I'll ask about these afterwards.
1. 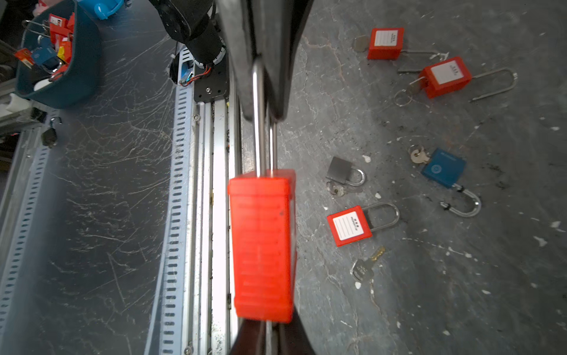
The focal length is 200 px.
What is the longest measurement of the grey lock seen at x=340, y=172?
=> Around 0.052 m
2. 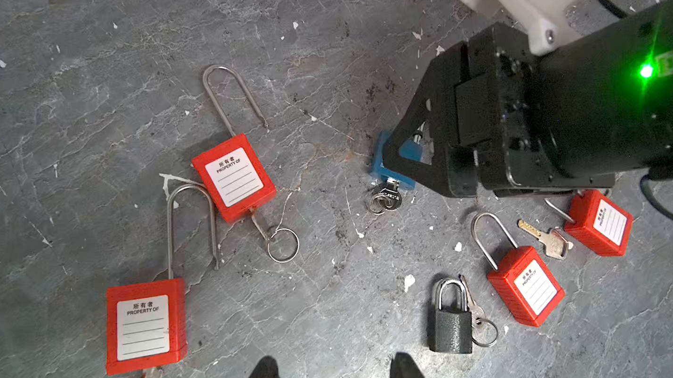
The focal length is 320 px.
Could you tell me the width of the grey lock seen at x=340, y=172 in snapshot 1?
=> Around 0.033 m
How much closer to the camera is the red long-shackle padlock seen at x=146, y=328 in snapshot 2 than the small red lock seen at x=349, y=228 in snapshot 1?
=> 0.070 m
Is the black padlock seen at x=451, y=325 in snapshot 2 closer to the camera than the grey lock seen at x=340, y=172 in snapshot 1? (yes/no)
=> Yes
